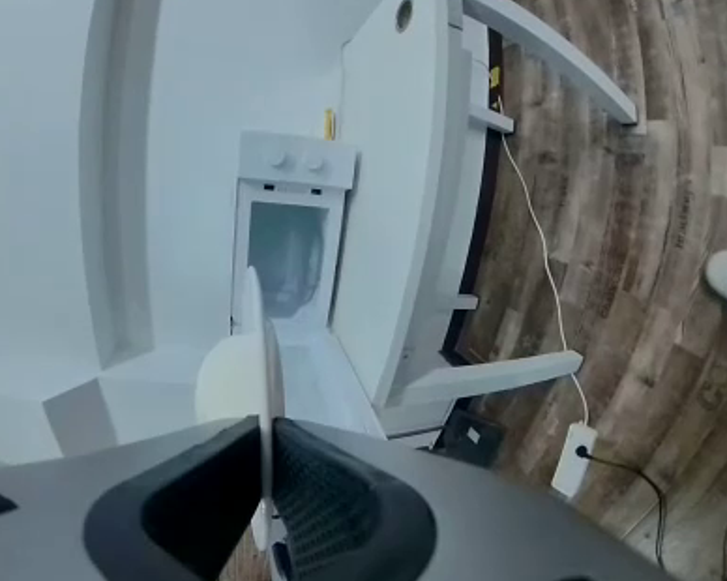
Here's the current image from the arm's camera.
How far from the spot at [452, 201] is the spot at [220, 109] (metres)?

Best guess: 0.75 m.

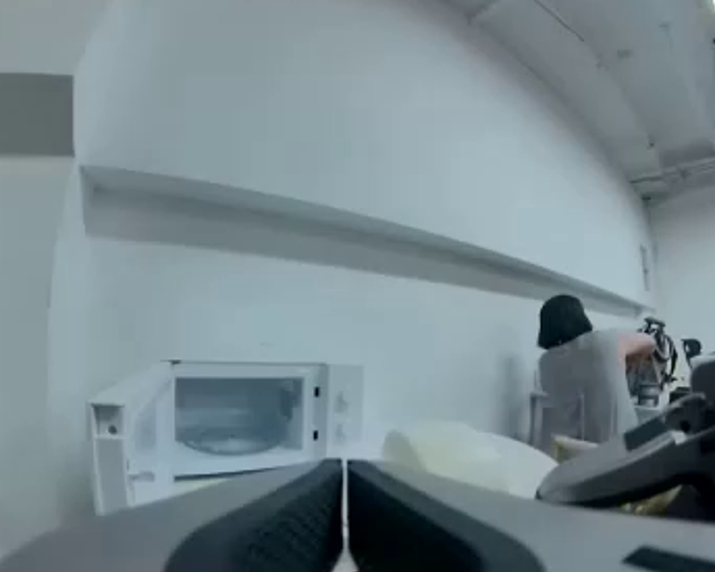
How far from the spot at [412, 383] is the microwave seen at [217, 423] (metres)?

Best guess: 0.78 m.

